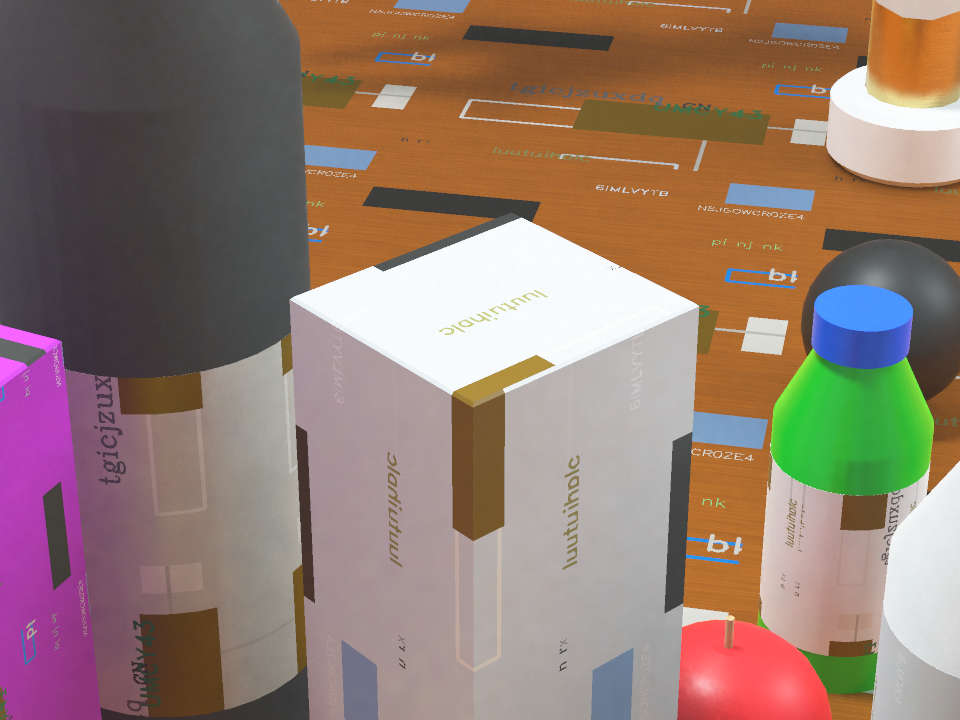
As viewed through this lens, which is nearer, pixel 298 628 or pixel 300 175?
pixel 300 175

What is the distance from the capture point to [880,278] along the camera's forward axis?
85.7cm

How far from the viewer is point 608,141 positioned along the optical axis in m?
1.12

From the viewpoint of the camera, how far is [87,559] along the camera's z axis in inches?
25.25

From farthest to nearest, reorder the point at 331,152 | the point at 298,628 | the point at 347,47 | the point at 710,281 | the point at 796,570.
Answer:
1. the point at 347,47
2. the point at 331,152
3. the point at 710,281
4. the point at 796,570
5. the point at 298,628

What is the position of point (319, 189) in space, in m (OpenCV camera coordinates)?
(-0.076, -0.081, 1.070)

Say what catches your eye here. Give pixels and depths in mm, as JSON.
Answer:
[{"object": "bottle", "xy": [843, 483], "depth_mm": 698}]

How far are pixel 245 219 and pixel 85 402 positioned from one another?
0.224ft

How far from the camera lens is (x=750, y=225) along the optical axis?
1036 millimetres

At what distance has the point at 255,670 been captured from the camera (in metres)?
0.67

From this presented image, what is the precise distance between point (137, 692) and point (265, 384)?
4.13 inches

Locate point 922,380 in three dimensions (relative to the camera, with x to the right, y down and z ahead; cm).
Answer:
(16.8, 0.8, 86.1)

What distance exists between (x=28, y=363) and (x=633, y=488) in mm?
156

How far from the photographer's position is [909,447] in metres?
0.70

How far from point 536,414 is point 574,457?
0.02m

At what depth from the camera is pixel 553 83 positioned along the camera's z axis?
118.1 centimetres

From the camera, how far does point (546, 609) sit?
57.1 cm

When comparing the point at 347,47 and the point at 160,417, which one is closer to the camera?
the point at 160,417
